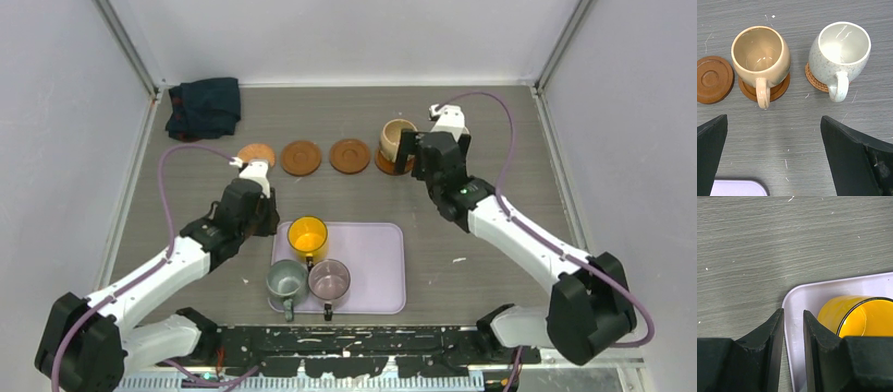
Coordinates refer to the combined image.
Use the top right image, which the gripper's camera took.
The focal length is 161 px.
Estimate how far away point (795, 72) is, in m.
0.338
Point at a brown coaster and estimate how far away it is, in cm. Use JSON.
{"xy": [782, 87], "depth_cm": 32.2}
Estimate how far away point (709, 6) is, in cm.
41.1
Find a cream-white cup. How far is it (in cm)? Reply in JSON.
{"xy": [840, 53], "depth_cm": 30.3}
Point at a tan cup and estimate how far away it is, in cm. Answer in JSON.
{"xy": [760, 55], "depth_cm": 31.2}
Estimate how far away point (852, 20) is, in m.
0.354
